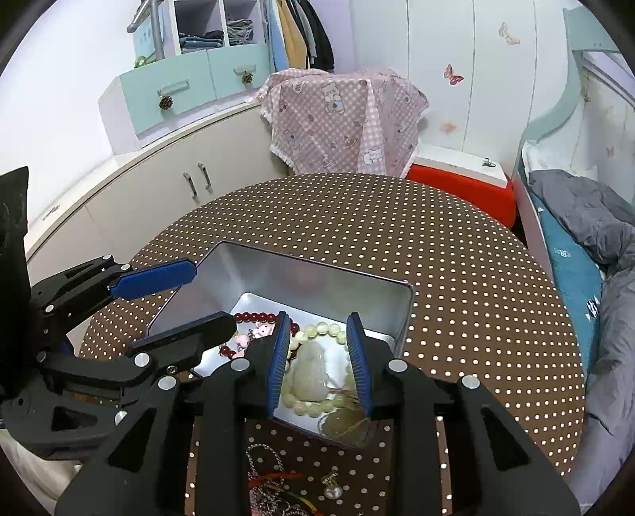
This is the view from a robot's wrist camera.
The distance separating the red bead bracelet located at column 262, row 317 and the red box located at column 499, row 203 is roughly 52.9 inches.
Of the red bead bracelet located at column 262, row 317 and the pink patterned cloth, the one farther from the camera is the pink patterned cloth.
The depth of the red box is 39.8 inches.
